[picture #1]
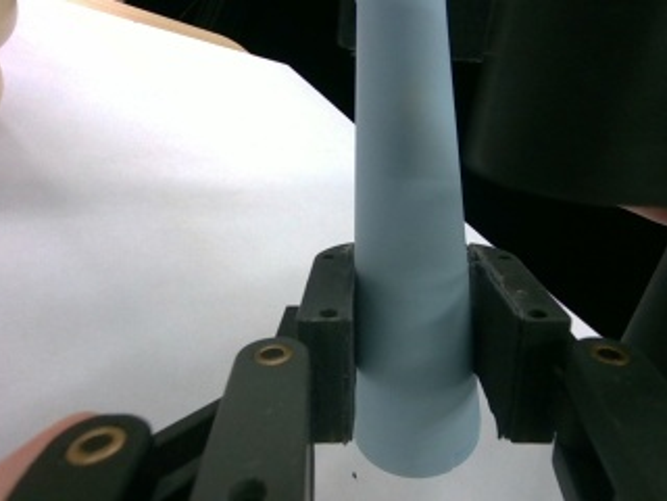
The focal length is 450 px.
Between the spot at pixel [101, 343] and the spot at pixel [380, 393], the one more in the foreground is the spot at pixel [380, 393].
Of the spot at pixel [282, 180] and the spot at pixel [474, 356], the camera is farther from the spot at pixel [282, 180].
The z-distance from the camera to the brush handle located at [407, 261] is 9.0 centimetres.
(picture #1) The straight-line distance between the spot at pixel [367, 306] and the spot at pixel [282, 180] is 23.6 centimetres.
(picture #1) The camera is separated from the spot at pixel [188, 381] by 16.6 centimetres.
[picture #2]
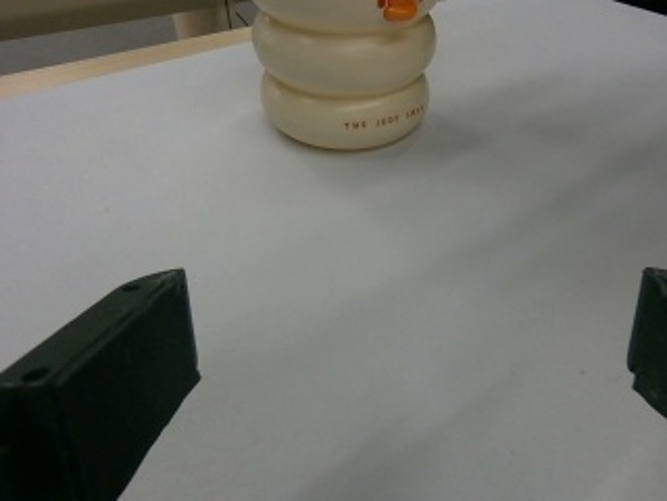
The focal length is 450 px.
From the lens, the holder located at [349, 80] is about 23.3 centimetres away.
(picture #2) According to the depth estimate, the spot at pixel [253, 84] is 33.5 centimetres from the camera.
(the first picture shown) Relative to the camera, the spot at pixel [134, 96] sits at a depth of 29.8 centimetres.
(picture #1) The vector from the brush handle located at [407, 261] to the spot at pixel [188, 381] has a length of 11.0 centimetres.
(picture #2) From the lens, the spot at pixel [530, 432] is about 14.6 centimetres away.
